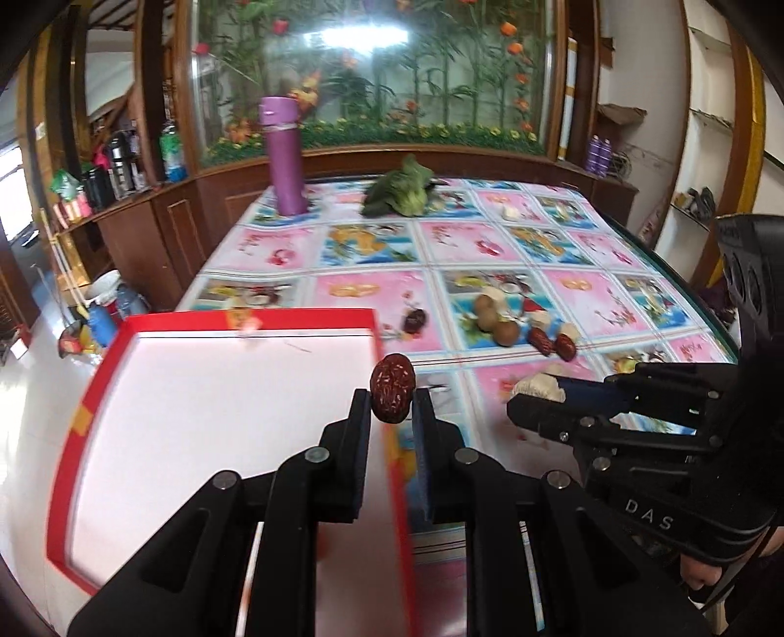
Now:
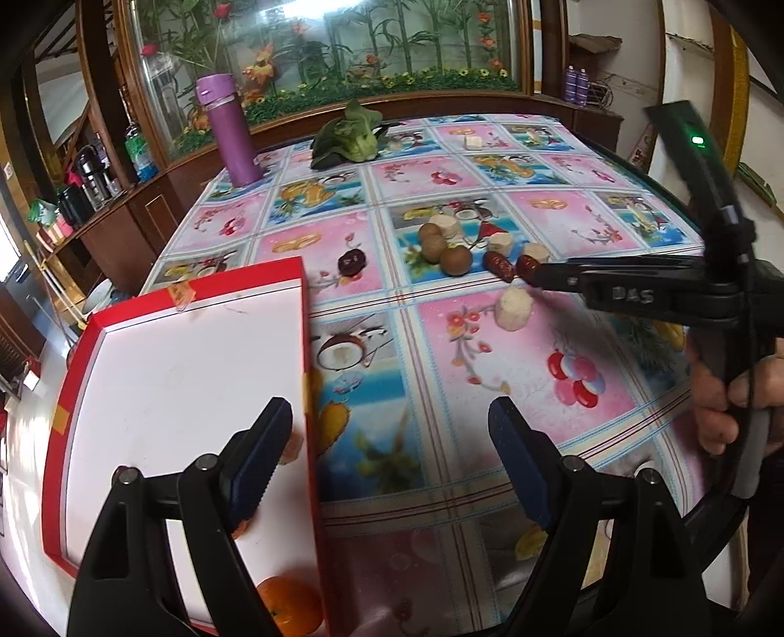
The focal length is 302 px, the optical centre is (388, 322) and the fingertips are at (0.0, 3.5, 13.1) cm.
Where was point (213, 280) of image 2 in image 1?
[279, 313]
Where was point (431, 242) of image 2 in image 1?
[486, 314]
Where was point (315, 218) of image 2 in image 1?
[371, 268]
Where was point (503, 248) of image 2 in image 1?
[544, 326]
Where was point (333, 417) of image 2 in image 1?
[406, 461]
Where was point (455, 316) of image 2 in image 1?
[506, 383]
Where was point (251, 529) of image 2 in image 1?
[322, 559]
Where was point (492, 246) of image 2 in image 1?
[534, 322]
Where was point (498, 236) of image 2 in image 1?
[539, 314]
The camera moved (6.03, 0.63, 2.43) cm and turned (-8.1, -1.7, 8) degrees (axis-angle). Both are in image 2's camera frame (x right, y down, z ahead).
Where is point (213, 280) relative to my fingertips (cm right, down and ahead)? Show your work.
Match in image 1: (279, 313)
Lens distortion: too large to triangulate
Depth by eye ≈ 22.4 cm
Right of the camera ≈ -14.9 cm
Down from the camera ≈ -3.7 cm
Offset = (right, down, depth) - fingertips = (-14.9, -3.7, 22.4) - (0.0, 3.5, 13.1) = (-14.9, -7.2, 9.3) cm
Between the fingers? no
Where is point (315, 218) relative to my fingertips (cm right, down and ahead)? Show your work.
Match in image 1: (371, 268)
Lens distortion: too large to triangulate
Depth by eye ≈ 32.0 cm
Right of the camera ≈ -8.3 cm
Down from the camera ≈ -11.8 cm
Offset = (right, down, depth) - fingertips = (-8.3, -11.8, 32.0) - (0.0, 3.5, 13.1) = (-8.3, -15.3, 18.9) cm
Between the fingers? no
